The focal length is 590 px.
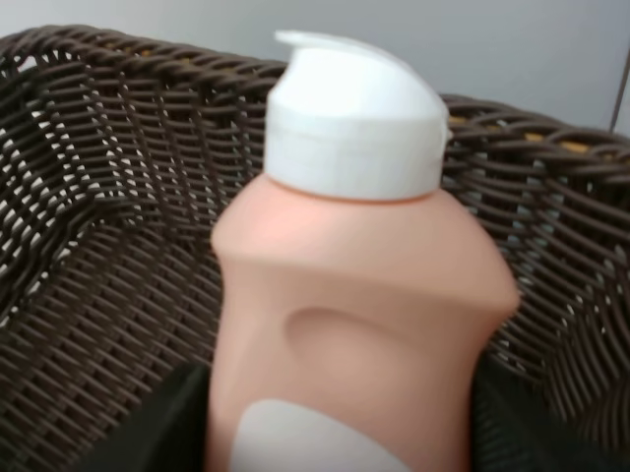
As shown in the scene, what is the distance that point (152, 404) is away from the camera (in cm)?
9.9

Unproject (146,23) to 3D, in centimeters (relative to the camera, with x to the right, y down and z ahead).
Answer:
(-11.6, -15.2, 41.8)

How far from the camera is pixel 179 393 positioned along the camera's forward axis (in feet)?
0.344

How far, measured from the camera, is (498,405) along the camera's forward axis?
3.94 inches

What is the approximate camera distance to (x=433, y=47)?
0.362 meters

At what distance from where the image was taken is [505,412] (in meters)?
0.097

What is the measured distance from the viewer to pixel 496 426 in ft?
0.334

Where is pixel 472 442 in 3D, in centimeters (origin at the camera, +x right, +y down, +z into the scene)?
(3.1, 4.0, 11.7)

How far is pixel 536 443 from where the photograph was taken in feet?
0.284

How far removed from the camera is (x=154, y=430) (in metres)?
0.093

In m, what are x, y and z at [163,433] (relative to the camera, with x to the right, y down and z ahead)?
(-0.024, 0.031, 0.095)

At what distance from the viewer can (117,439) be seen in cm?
9.0
